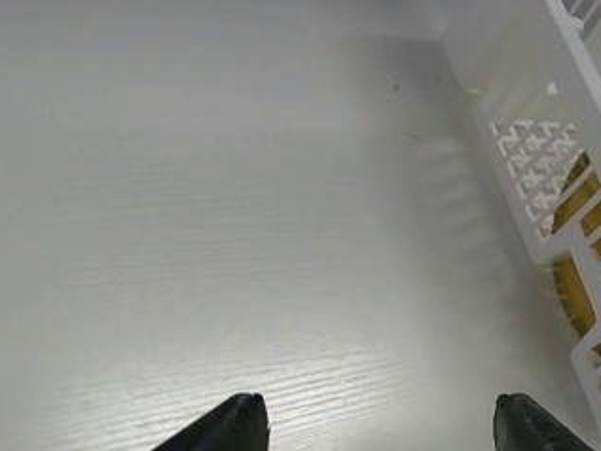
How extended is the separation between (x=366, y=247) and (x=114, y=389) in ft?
0.633

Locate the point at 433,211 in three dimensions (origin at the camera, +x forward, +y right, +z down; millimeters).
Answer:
(546, 98, -10)

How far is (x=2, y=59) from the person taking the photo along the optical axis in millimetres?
492

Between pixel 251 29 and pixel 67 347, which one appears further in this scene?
pixel 251 29

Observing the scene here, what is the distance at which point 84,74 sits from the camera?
0.507 m

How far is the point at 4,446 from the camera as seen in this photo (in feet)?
1.189

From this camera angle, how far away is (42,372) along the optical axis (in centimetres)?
38.8

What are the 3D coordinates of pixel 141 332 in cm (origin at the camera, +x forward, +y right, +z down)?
(41.8, -8.6, 5.9)

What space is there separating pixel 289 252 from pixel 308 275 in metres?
0.019

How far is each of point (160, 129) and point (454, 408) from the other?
0.847 ft

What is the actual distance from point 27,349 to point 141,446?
0.247 ft

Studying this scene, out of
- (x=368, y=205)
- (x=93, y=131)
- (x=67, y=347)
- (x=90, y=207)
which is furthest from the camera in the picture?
(x=368, y=205)

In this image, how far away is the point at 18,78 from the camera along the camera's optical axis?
48.7cm

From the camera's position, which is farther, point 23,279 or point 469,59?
point 469,59

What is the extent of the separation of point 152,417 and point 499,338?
0.792 ft

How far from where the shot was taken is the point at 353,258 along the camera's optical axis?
1.627ft

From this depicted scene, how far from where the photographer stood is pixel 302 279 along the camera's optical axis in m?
0.472

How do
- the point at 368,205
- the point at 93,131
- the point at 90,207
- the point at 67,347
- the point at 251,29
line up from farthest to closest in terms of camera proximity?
the point at 251,29 → the point at 368,205 → the point at 93,131 → the point at 90,207 → the point at 67,347

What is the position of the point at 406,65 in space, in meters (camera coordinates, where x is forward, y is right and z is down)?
(0.629, 0.089, -0.131)

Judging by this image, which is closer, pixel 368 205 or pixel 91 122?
pixel 91 122

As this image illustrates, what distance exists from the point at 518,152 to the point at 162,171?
286mm

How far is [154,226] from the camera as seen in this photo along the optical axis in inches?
18.07

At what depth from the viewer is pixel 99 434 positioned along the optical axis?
0.379m
